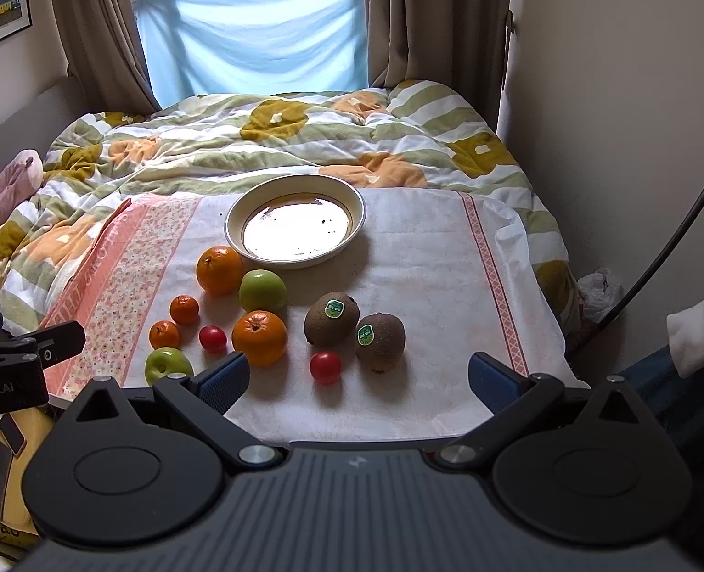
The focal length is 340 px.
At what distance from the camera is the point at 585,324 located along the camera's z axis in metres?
0.72

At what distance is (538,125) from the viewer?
1.02m

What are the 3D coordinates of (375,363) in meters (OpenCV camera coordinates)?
(0.022, 0.075, 0.324)

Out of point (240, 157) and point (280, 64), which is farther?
point (280, 64)

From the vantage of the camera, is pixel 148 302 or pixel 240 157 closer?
pixel 148 302

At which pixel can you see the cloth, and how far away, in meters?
[420,267], 0.436 meters

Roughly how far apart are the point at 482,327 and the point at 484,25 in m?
1.39

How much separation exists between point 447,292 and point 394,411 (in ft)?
0.54

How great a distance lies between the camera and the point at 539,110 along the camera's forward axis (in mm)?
995

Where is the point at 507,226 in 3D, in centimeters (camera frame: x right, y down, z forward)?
(22.8, -8.6, 46.2)

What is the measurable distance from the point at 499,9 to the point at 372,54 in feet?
1.97

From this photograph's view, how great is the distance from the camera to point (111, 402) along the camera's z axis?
69 millimetres

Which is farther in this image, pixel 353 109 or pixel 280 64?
pixel 280 64

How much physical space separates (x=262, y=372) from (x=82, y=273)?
1.132ft

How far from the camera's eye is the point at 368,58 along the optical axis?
4.070ft

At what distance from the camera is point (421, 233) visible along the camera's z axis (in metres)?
0.48

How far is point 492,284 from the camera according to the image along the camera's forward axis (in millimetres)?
414

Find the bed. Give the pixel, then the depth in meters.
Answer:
[260, 125], 1.060 meters

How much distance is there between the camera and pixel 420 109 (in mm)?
1105
